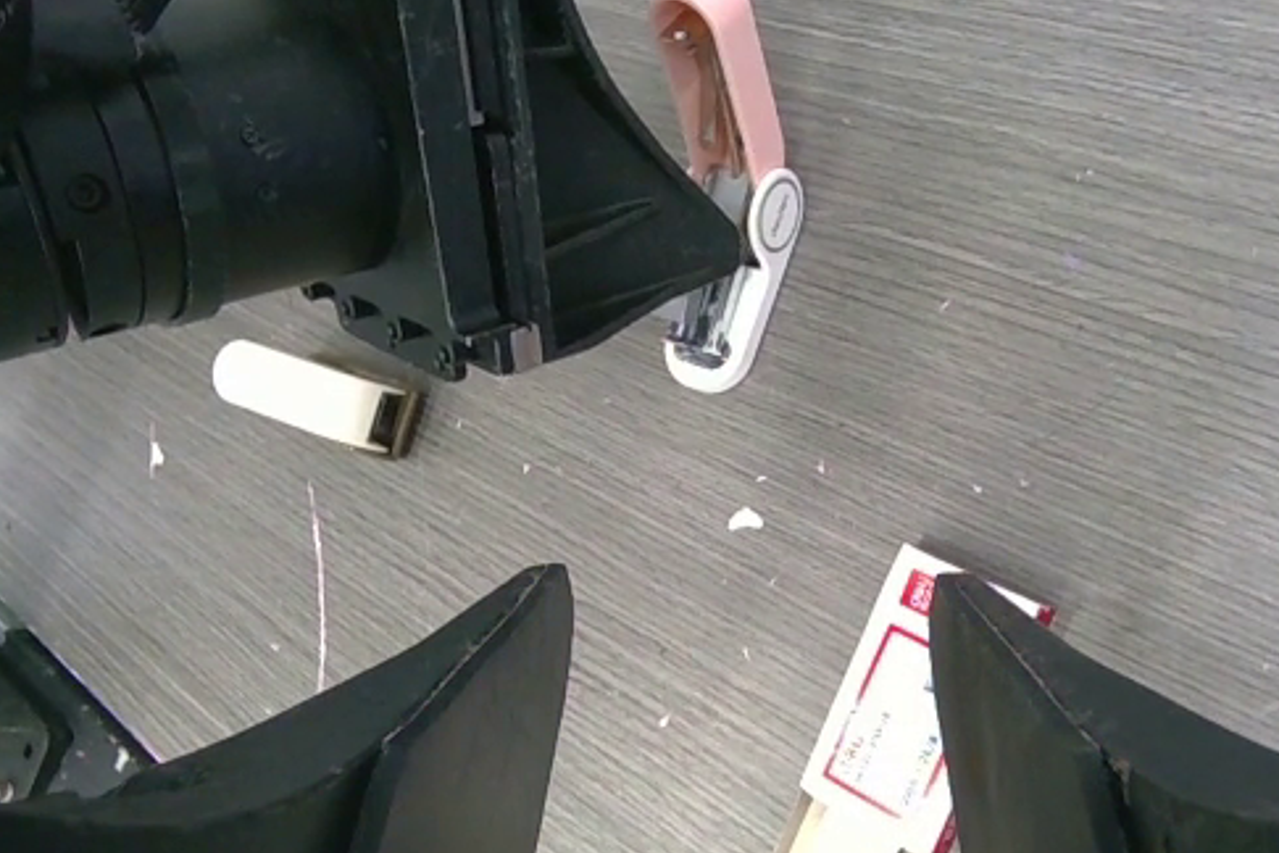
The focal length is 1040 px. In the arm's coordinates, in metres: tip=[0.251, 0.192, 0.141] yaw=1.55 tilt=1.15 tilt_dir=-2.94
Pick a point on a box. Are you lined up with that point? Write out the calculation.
Box: pixel (867, 841)
Spot straight below the gripper: (979, 642)
Gap right in the image ≈ -0.030 m
Gap up in the image ≈ -0.050 m
Image right, in the arm's axes = (cos(yaw), sin(yaw)) = (cos(1.55), sin(1.55)) = (0.021, 1.000)
Image up, in the arm's axes = (-sin(yaw), cos(yaw)) = (-1.000, 0.021)
Move = gap right · image right + gap up · image up = -0.030 · (0.021, 1.000) + (-0.050) · (-1.000, 0.021) = (0.049, -0.031) m
Target = tip + move = (0.251, 0.192) + (0.049, -0.031) = (0.300, 0.161) m
Length of the move = √(0.049² + (-0.031)²) = 0.058 m
Lined up (within 0.02 m)? 0.058 ≥ 0.02, so no
